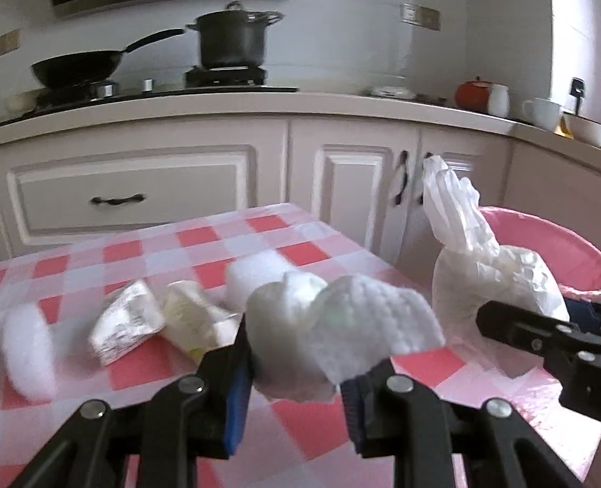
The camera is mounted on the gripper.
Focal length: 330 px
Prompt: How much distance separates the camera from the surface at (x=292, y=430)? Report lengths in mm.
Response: 205 millimeters.

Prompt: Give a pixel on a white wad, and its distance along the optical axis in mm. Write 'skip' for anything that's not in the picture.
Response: (x=29, y=355), 172 millimeters

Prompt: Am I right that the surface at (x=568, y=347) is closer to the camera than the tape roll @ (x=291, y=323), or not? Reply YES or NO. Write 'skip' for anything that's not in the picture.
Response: skip

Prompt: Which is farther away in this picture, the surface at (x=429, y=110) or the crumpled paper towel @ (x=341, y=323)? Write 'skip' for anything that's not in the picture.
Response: The surface at (x=429, y=110).

